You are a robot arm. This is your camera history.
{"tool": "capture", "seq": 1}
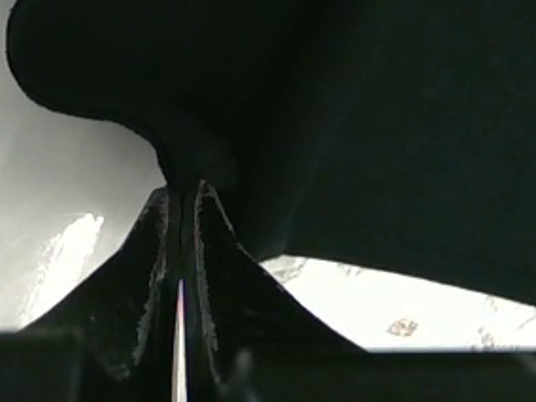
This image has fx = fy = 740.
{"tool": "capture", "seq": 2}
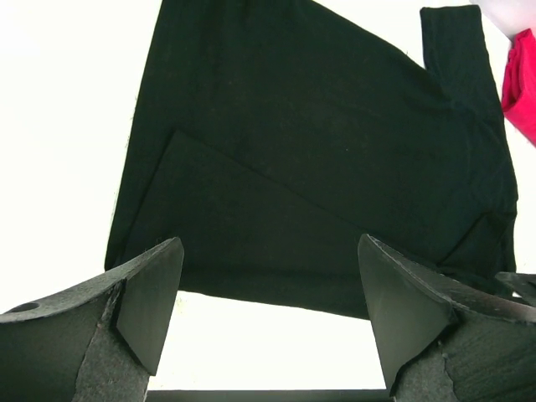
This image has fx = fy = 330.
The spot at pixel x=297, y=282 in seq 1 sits two hundred ten millimetres from the camera.
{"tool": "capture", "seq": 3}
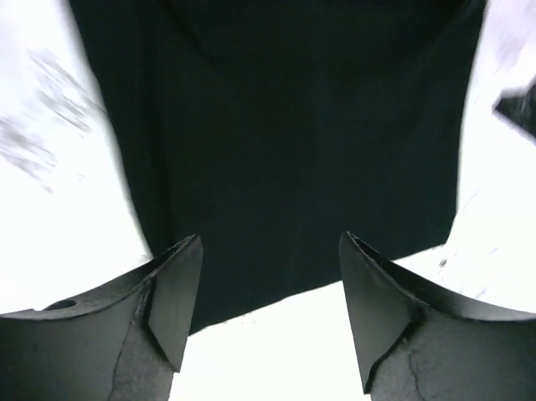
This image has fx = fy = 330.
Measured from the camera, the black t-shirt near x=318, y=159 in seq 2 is four hundred sixteen millimetres away.
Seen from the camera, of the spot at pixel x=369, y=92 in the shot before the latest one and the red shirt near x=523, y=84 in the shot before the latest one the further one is the red shirt near x=523, y=84 in the shot before the latest one.
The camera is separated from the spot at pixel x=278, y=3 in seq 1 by one hundred eighty-one millimetres.
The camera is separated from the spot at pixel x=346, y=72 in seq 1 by one hundred eighty-nine millimetres.
